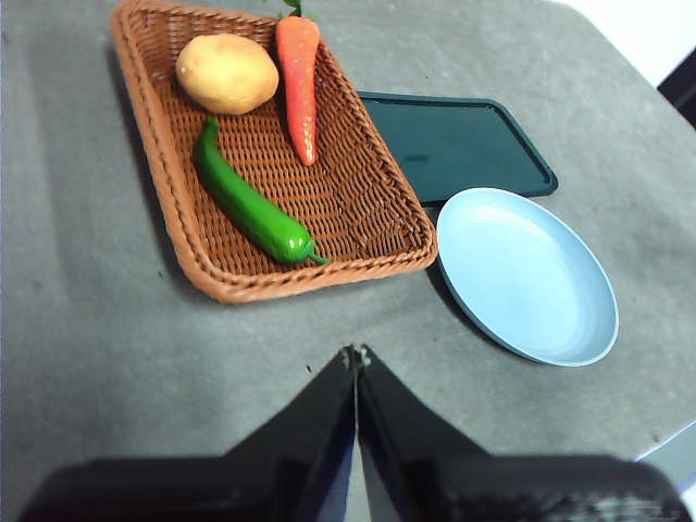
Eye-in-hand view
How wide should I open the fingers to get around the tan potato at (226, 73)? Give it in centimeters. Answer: 8.6
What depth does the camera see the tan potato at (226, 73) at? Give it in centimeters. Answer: 39.9
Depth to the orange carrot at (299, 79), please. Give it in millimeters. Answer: 445
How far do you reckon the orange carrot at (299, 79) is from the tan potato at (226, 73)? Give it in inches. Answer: 2.8
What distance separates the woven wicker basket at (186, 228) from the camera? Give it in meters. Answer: 0.304
